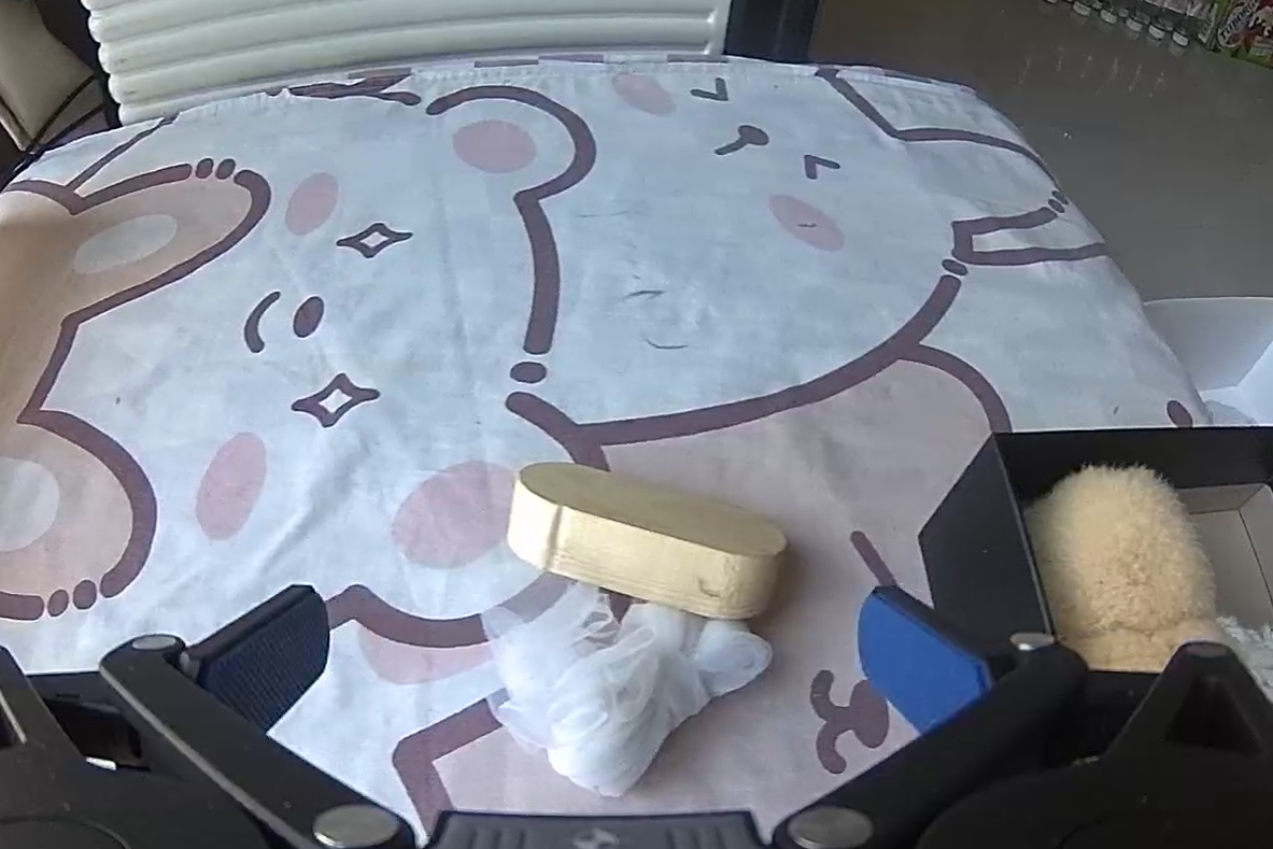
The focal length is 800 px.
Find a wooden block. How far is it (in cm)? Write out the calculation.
Location: (646, 541)
Endpoints: (512, 505), (776, 576)
Span in pixels = sqrt((776 - 512)**2 + (576 - 505)**2) = 273 px
Actual span ~ 8.8 cm
Depth = focal length * actual span / span in pixels = 800 * 8.8 / 273 = 25.8 cm
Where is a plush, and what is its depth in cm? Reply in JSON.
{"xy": [1123, 570], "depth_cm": 20.2}
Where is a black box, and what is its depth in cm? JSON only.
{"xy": [1268, 493], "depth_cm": 27.9}
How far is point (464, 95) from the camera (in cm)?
45.3
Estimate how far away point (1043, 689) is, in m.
0.080
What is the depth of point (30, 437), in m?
0.310
